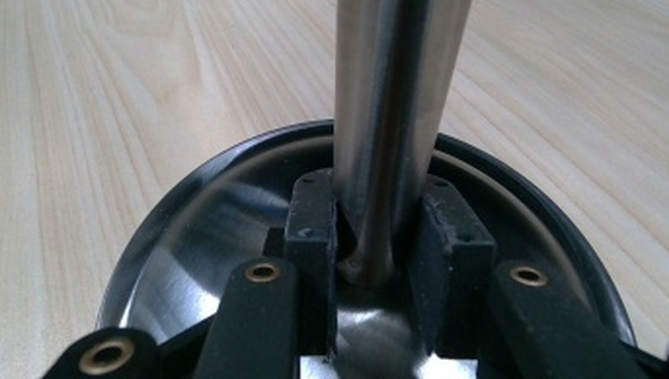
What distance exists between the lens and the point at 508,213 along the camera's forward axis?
0.127 metres

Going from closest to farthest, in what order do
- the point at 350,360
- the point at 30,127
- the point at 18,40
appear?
the point at 350,360, the point at 30,127, the point at 18,40

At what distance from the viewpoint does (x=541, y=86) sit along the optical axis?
0.631 ft

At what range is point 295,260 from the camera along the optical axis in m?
0.072

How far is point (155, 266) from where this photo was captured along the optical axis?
118 millimetres

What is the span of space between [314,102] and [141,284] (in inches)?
3.98

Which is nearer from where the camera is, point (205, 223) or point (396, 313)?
point (396, 313)

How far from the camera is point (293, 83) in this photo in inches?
7.49

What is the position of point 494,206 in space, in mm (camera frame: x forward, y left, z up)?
(130, -49, -5)

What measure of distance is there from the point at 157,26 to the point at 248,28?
4.8 centimetres

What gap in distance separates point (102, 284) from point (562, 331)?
0.121 m

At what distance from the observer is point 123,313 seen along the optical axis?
0.100 metres

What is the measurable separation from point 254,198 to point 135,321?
0.048m

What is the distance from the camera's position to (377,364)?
0.089 meters

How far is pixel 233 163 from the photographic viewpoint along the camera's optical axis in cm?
14.9

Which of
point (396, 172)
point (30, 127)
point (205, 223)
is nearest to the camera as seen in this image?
point (396, 172)

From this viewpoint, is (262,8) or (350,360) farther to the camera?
(262,8)

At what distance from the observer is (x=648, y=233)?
0.466ft

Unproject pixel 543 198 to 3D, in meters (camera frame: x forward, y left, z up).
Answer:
(0.145, -0.071, -0.003)

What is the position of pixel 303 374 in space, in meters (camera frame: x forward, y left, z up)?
(0.088, 0.006, -0.038)

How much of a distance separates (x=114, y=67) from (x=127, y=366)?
0.180 meters

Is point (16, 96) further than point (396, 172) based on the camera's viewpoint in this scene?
Yes
